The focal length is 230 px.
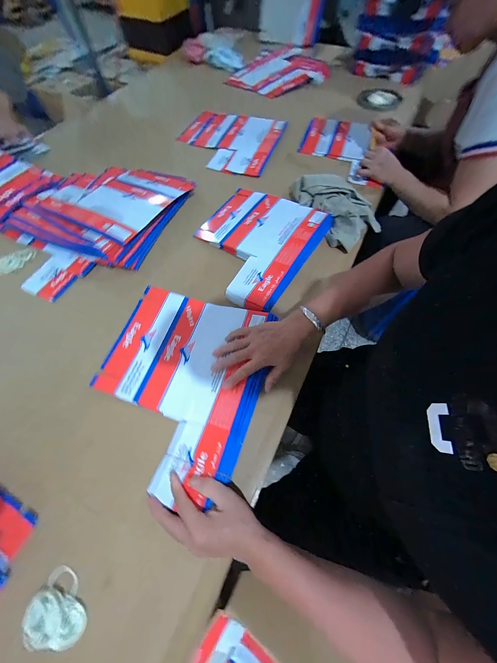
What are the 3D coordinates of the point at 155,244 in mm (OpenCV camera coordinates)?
(-231, -214, 561)

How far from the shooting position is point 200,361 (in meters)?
0.44

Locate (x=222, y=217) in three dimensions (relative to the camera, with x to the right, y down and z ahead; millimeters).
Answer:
(-72, -318, 632)

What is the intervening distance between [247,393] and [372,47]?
1.74 m

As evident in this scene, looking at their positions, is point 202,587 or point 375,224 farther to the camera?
point 375,224

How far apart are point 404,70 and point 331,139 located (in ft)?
2.56

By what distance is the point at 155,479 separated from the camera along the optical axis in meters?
0.35

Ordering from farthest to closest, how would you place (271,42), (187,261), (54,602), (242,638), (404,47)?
1. (271,42)
2. (404,47)
3. (242,638)
4. (187,261)
5. (54,602)

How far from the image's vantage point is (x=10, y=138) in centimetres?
78.7

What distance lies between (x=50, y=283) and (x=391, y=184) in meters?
0.98

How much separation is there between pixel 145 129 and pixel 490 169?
1.16m

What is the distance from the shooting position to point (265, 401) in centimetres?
41.7

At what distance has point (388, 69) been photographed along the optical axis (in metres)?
1.10

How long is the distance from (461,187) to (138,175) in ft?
2.98

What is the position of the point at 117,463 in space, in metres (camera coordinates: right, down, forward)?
(-0.238, 0.241, 0.414)

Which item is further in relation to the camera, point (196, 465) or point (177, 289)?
point (177, 289)

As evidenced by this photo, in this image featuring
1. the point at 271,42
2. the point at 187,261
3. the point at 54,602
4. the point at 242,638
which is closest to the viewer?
the point at 54,602

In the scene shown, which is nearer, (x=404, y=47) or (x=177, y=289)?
(x=177, y=289)

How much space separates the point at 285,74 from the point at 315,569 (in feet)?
5.58

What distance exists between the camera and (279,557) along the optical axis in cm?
28.0

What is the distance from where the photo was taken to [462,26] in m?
0.47

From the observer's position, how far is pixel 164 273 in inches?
22.29

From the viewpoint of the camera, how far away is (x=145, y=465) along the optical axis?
16.48 inches
